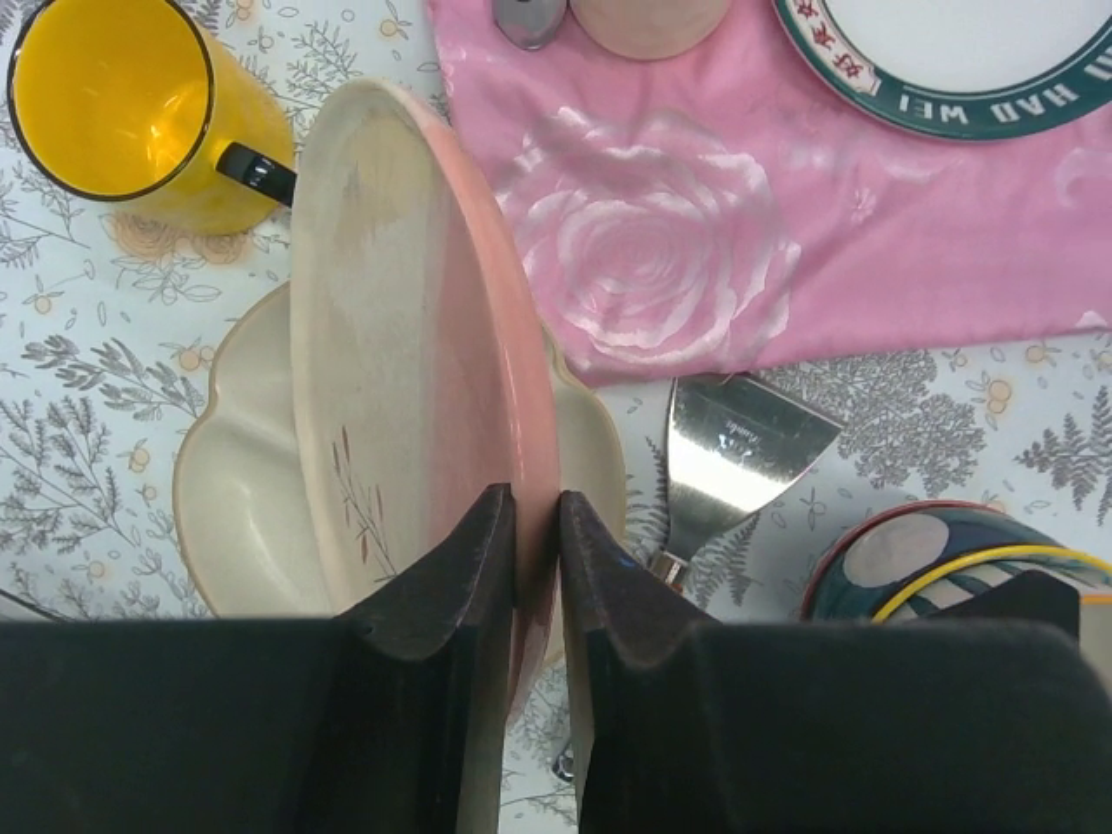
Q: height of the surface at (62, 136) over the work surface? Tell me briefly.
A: Its height is 2.7 inches.
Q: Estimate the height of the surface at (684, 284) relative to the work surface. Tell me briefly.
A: It's 0.9 inches up.
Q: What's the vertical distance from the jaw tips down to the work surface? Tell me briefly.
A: The drop is 8.0 inches.
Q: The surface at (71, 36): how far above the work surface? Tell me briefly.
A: It's 3.0 inches up.
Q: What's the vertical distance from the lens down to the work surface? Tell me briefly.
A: It's 13.8 inches up.
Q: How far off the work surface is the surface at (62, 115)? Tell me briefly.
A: It's 2.6 inches up.
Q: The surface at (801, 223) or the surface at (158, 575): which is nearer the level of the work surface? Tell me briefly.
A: It's the surface at (158, 575).
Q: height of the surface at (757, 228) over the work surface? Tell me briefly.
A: Its height is 0.9 inches.
